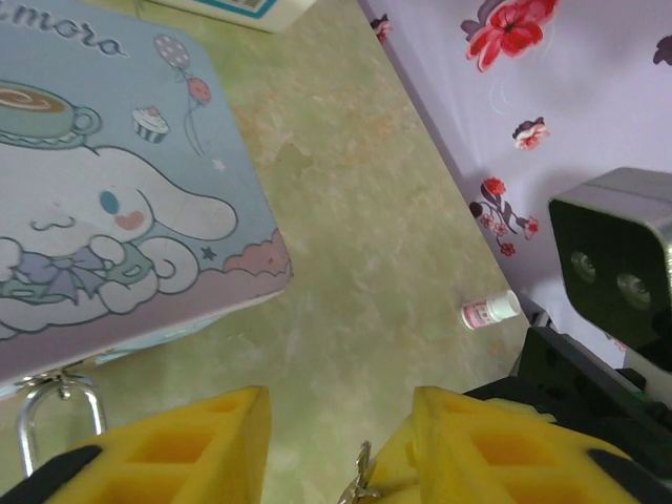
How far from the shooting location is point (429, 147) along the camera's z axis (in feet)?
1.760

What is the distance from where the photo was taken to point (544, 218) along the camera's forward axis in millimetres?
568

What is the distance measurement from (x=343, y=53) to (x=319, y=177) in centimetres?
20.7

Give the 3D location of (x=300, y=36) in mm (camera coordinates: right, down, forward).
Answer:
(-36, -218, 415)

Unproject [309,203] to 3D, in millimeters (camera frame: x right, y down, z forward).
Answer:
(-21, -38, 323)

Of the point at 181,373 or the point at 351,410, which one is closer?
the point at 181,373

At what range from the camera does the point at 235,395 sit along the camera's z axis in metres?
0.085

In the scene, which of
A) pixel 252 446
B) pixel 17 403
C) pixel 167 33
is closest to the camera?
pixel 252 446

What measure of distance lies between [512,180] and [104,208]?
557 millimetres

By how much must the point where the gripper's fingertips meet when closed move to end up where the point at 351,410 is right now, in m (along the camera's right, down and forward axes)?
(0.009, 0.075, 0.176)

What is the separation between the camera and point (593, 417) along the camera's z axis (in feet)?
0.377

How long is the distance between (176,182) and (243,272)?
4.2cm

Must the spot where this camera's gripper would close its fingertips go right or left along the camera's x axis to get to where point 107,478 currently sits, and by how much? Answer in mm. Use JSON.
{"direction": "left", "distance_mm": 33}

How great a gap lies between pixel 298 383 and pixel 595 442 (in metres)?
0.202

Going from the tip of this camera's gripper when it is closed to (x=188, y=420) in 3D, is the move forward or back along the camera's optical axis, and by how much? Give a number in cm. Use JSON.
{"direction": "back", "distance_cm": 2.2}

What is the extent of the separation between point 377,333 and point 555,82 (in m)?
0.418

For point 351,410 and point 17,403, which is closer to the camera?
point 17,403

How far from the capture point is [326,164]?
14.15 inches

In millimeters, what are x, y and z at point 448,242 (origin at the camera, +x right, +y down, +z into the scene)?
(128, -11, 469)

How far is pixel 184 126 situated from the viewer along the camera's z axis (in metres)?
0.168

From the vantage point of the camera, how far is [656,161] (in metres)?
0.483

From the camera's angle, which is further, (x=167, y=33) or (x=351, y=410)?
(x=351, y=410)

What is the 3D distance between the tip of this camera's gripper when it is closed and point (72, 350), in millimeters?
75

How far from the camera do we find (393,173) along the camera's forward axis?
1.441ft

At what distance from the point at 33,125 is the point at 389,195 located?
0.323 metres

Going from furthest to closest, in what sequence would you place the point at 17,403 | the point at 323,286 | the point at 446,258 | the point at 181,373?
the point at 446,258
the point at 323,286
the point at 181,373
the point at 17,403

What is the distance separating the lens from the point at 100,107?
0.474 feet
